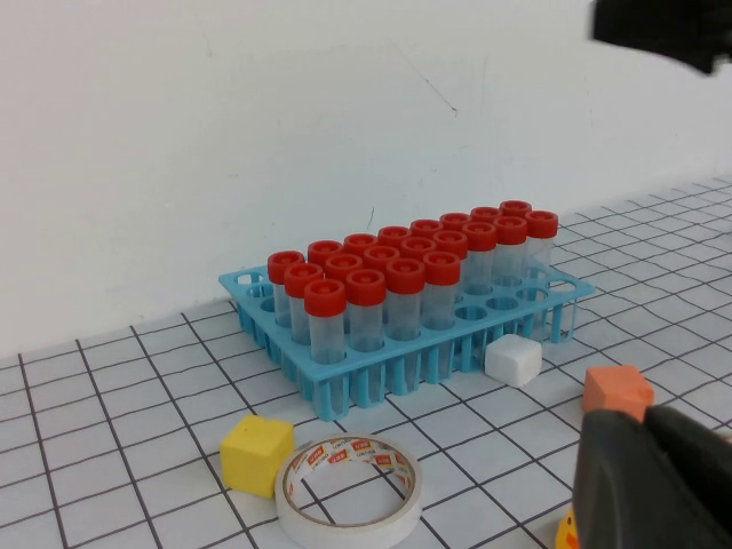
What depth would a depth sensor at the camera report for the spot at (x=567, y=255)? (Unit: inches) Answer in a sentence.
From the lens, the spot at (x=567, y=255) is about 33.7 inches away.
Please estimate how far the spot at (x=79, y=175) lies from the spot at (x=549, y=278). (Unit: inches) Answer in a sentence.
The vector from the spot at (x=79, y=175) to the spot at (x=549, y=278) has a length of 17.2 inches.
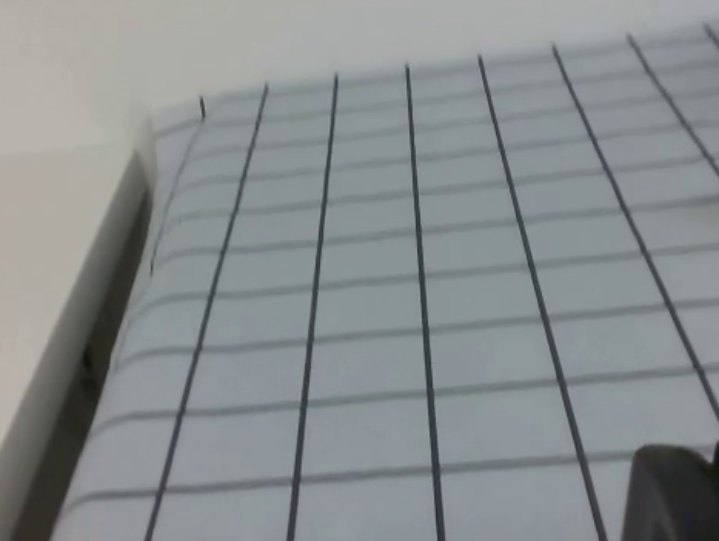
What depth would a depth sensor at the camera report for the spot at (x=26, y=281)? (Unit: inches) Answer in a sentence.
From the lens, the spot at (x=26, y=281) is about 20.8 inches away.
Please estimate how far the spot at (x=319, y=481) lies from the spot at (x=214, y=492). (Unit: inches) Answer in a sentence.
The vector from the spot at (x=319, y=481) to the spot at (x=214, y=492) has a length of 1.5 inches.
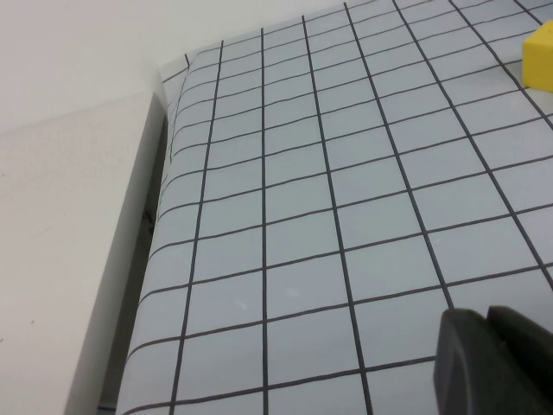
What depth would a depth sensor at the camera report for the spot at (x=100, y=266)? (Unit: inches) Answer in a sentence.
From the lens, the spot at (x=100, y=266) is about 16.4 inches away.
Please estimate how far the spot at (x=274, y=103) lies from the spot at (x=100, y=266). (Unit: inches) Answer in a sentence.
The vector from the spot at (x=274, y=103) to the spot at (x=100, y=266) has a length of 8.2 inches.
